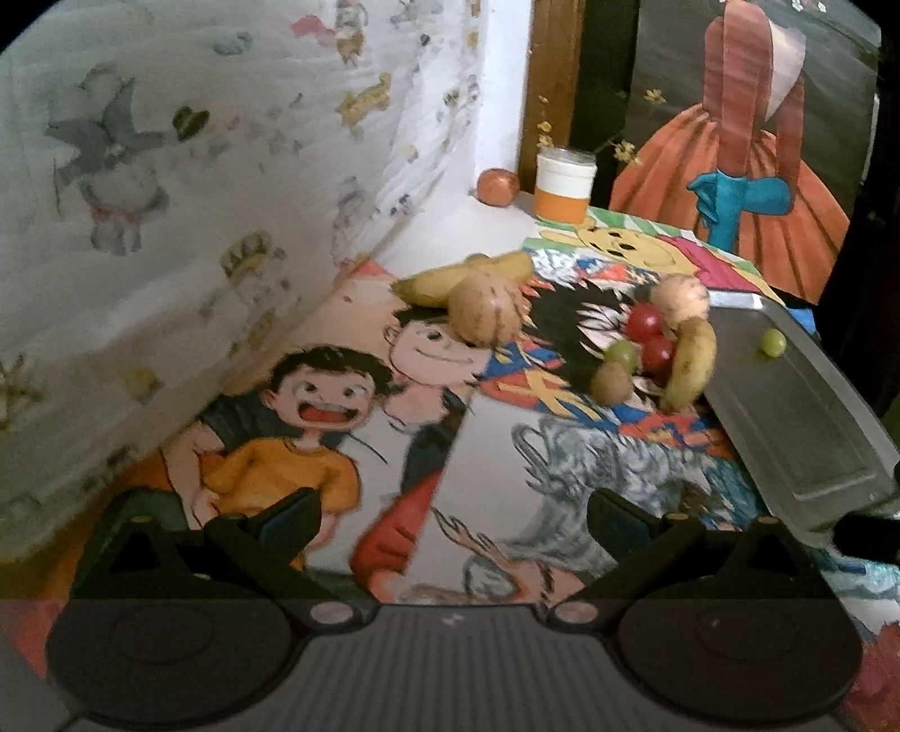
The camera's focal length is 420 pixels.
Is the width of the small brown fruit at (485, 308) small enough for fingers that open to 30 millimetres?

no

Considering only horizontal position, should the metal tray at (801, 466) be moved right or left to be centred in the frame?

left

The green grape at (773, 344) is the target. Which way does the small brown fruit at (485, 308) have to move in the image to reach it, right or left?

right

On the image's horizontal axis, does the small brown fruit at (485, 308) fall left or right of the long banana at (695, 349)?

left

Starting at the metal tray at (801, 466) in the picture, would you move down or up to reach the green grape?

up

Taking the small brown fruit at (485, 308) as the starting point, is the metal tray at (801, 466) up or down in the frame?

down

